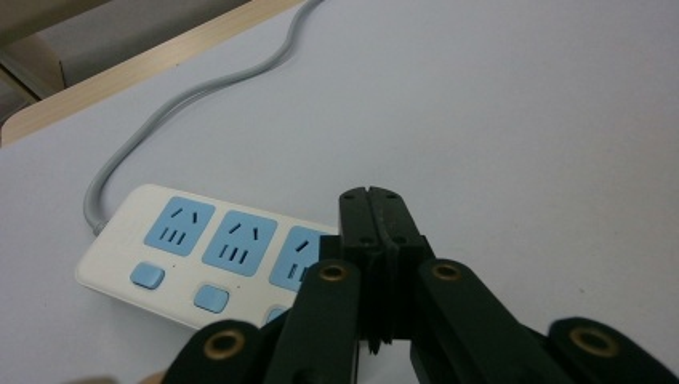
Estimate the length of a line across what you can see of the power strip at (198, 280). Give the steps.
True size ≈ 7.2 cm
Endpoints: (188, 326), (218, 200)
Size in pixels = √((218 − 188)² + (326 − 200)²) = 130 px
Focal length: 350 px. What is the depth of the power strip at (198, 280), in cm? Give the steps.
Depth = focal length × true size ÷ size in pixels = 350 × 7.2 ÷ 130 = 19.4 cm
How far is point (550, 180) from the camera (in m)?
0.22
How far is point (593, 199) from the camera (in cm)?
20.6
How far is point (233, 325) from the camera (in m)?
0.06
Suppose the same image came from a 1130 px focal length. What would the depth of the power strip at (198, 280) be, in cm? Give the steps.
Depth = focal length × true size ÷ size in pixels = 1130 × 7.2 ÷ 130 = 62.6 cm
